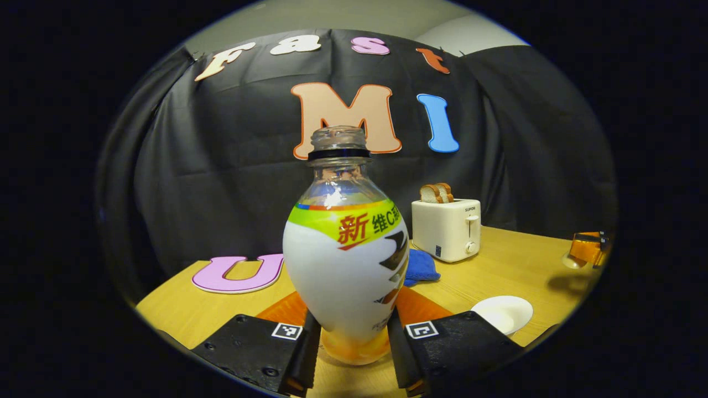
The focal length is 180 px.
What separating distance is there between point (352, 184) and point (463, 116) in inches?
35.64

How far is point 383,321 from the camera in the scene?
0.084 m

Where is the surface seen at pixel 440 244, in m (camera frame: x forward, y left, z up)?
(0.428, -0.232, -0.131)

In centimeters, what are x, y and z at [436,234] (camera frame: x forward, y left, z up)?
(44.6, -22.5, -10.2)

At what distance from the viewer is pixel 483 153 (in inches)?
26.47

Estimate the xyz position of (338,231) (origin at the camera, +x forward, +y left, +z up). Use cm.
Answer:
(6.4, 0.6, -1.3)

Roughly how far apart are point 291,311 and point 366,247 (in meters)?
0.073

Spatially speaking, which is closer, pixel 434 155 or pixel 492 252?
pixel 492 252

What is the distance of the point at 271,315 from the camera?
0.251 feet

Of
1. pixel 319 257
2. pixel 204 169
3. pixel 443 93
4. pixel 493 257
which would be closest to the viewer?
pixel 319 257

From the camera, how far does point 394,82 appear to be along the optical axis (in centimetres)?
57.0

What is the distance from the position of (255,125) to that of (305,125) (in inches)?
7.49

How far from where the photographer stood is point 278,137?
1.702 ft

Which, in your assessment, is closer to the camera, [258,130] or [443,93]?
[258,130]

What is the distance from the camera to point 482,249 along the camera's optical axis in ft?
1.395

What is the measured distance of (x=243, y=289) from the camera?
0.316 m

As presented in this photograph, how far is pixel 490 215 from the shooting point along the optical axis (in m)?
0.711

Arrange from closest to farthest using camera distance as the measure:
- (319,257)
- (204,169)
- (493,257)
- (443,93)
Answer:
(319,257) < (493,257) < (204,169) < (443,93)

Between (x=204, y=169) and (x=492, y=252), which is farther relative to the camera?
(x=204, y=169)

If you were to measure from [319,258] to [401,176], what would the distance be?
61.3cm

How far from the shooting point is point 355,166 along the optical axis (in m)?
0.082

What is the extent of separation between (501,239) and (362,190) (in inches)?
25.95

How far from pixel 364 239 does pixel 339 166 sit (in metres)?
0.039
